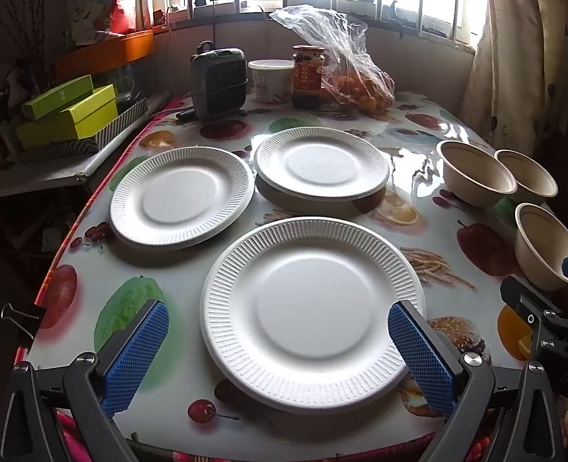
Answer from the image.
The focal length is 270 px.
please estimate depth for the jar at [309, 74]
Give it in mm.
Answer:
Approximately 463 millimetres.
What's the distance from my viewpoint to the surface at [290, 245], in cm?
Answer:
About 24.3 centimetres from the camera.
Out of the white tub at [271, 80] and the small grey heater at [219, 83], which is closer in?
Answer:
The small grey heater, by the look of it.
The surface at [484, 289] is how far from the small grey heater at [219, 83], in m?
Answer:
0.500 metres or so.
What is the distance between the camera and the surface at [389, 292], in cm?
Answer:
Its depth is about 20.5 centimetres.
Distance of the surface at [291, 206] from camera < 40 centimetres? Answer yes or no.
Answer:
yes
